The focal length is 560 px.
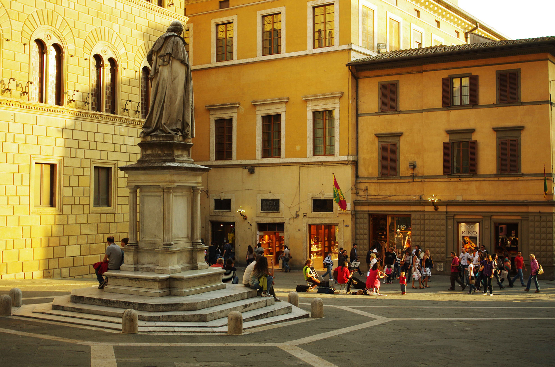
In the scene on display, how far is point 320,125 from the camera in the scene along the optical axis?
29.6 meters

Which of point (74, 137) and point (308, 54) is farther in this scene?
point (308, 54)

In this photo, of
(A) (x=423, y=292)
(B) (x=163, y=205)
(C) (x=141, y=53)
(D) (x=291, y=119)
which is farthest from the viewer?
(D) (x=291, y=119)

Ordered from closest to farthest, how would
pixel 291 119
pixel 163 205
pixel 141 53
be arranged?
pixel 163 205, pixel 141 53, pixel 291 119

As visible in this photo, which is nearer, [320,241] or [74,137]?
[74,137]

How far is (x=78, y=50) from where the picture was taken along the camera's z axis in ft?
74.8

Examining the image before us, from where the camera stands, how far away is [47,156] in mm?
21500

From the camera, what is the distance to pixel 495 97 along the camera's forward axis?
26.0 meters

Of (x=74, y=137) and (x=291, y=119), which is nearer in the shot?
(x=74, y=137)

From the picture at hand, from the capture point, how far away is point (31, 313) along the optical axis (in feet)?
41.3

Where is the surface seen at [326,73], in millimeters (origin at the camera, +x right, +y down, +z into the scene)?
(2553, -5775, 29344)

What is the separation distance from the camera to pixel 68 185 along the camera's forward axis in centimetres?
2216

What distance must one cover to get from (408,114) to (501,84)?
4433 mm

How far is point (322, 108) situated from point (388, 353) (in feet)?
66.4

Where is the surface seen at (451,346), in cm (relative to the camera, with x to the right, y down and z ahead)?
(348, 327, 1123)

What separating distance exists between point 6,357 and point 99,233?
14.8m

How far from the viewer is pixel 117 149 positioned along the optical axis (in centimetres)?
2427

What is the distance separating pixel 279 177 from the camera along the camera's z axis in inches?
1198

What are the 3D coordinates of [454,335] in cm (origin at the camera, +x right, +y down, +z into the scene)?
(391, 336, 1234)

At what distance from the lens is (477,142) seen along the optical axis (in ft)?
86.0

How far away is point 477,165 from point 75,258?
1823 centimetres

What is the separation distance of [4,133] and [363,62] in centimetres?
1675

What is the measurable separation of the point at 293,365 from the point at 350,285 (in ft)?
38.1
